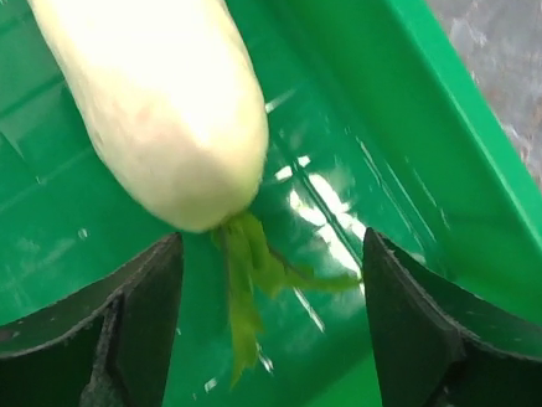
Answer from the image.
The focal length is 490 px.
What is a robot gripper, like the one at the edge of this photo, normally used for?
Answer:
It is used to grasp and move objects.
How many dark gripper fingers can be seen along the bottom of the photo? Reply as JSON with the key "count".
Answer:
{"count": 2}
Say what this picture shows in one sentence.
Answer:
A pale, oblong vegetable-like object with green leaves at one end lies in a shiny green tray, with parts of a dark gripper at the bottom.
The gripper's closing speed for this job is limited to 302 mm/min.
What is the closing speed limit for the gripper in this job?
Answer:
The closing speed limit is 302 mm/min.
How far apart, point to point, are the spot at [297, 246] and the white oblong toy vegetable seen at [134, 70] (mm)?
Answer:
95 mm.
